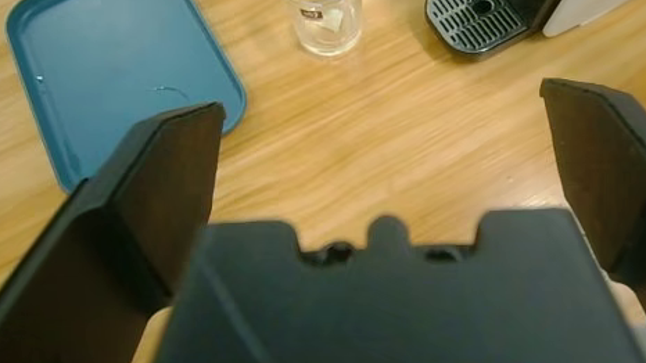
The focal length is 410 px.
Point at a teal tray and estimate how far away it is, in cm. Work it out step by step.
Pixel: (118, 72)
Opposite edges: (27, 97), (210, 29)
Span in the image = √((210 - 27)² + (97 - 29)²) = 195 px
True span ≈ 17.4 cm
Distance = focal length × true span / span in the image = 410 × 17.4 / 195 = 36.6 cm
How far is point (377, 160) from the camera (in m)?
0.366
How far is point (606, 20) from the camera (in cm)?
41.7
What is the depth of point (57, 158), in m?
0.356
